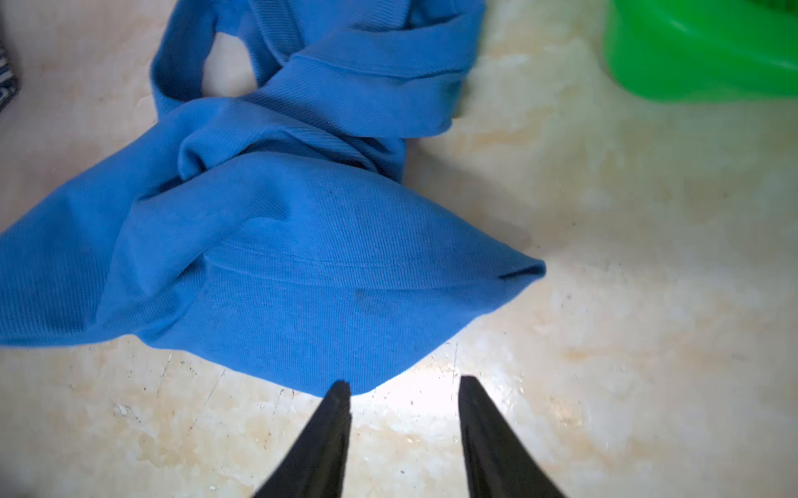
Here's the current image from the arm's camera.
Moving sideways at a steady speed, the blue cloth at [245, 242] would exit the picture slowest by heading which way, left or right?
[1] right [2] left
1
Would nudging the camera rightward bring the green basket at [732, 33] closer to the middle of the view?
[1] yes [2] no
1
